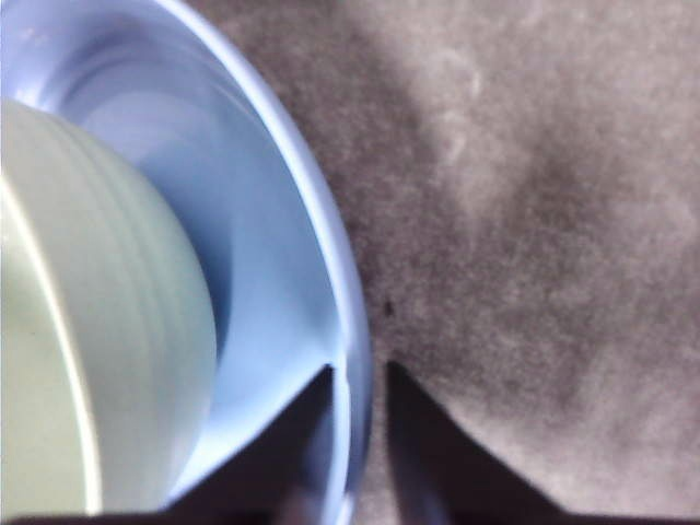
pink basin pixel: no pink basin visible
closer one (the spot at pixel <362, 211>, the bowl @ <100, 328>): the bowl @ <100, 328>
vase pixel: not in view
